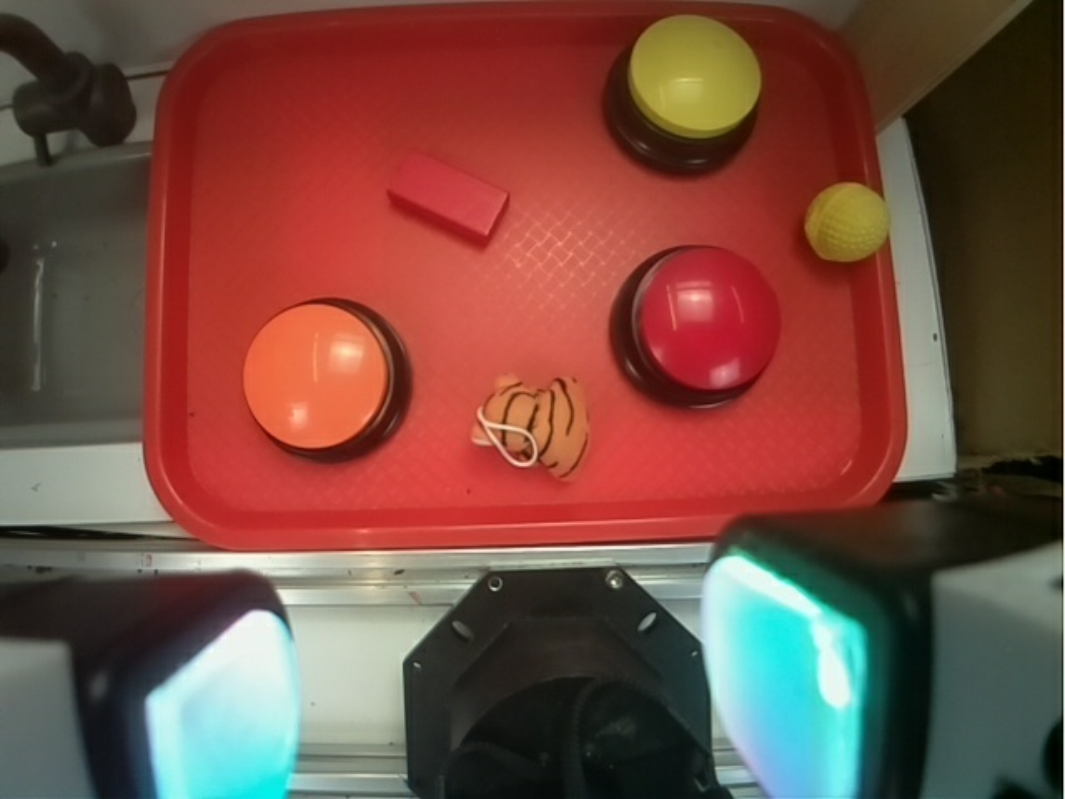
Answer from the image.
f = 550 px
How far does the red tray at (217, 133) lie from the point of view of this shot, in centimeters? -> Approximately 30.4 cm.
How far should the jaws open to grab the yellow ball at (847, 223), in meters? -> Somewhere near 0.043 m.
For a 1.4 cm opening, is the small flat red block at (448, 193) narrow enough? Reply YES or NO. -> NO
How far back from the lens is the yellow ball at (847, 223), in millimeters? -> The depth is 275 mm.
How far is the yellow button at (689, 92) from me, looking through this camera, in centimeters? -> The camera is 27.1 cm from the yellow button at (689, 92).
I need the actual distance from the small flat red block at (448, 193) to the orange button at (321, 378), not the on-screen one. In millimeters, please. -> 118 mm or so.
